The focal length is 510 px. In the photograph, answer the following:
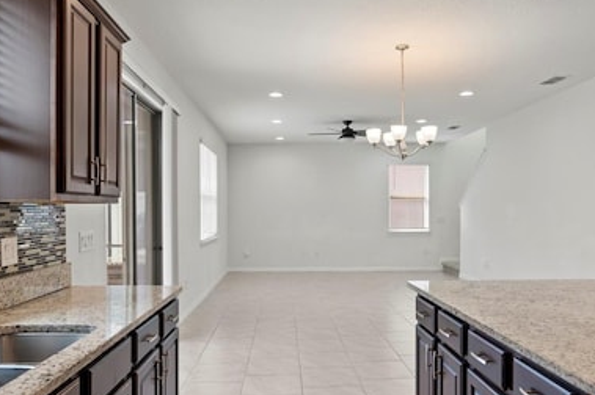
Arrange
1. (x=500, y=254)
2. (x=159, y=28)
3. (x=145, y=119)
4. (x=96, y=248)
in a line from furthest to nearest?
(x=500, y=254) > (x=145, y=119) > (x=159, y=28) > (x=96, y=248)

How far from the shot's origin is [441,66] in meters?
4.97

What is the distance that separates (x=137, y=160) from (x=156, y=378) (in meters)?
2.84

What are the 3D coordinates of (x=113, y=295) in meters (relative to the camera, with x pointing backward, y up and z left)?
(-2.52, -0.48, 0.88)

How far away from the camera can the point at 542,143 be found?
6383 mm

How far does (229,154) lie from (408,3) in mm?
7685

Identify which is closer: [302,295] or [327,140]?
[302,295]

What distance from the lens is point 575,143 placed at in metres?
5.65

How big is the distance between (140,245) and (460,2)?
3330mm

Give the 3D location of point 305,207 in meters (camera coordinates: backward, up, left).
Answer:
(-10.79, -0.23, -0.18)

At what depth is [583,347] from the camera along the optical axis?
143 cm

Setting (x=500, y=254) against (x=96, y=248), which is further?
(x=500, y=254)

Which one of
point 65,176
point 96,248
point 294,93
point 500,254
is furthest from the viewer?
point 500,254

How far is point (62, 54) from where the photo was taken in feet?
6.78

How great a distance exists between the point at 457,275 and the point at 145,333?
837cm

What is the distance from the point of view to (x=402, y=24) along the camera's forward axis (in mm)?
3862

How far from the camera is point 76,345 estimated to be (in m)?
1.60

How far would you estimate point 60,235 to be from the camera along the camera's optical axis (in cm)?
279

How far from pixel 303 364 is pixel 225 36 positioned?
8.92 feet

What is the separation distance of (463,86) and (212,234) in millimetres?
4606

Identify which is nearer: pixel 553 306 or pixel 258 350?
pixel 553 306

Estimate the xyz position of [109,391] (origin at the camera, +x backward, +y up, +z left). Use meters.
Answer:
(-1.71, -0.64, 0.62)

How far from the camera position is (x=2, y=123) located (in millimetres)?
2040
